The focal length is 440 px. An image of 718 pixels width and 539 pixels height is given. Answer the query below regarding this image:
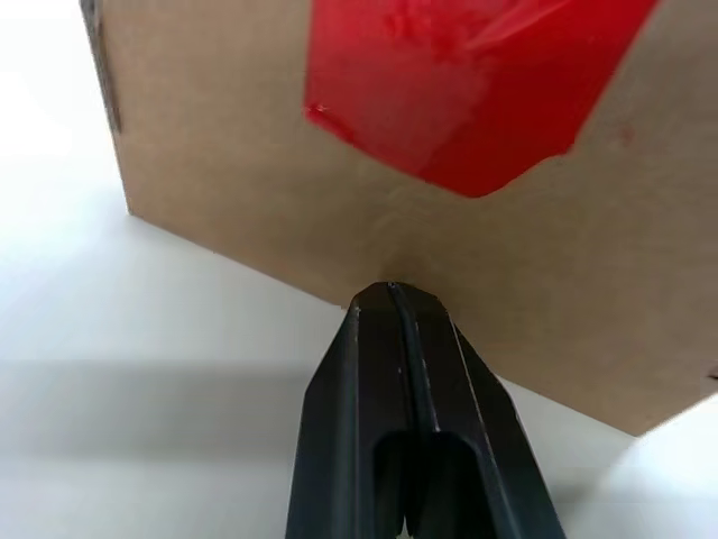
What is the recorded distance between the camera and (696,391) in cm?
8.4

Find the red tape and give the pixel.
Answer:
[448, 91]

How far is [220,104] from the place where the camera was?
3.27 inches

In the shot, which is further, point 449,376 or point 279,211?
point 279,211

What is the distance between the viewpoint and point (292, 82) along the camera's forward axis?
0.242 ft

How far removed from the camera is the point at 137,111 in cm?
9.2

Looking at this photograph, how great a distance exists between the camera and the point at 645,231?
70 mm

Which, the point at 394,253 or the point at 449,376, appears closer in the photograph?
the point at 449,376

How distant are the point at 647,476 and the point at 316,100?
0.105m

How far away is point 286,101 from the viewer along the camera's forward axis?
77 millimetres

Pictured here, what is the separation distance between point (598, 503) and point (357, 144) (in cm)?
8.7

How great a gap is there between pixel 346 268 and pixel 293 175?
0.078 feet

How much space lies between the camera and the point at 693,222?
66 millimetres

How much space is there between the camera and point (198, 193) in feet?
0.333

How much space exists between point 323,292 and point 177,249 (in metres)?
0.040

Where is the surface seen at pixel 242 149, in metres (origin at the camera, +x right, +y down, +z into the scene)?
(-0.023, -0.024, 0.088)

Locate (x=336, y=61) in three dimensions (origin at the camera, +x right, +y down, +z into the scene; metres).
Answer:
(-0.003, -0.033, 0.069)
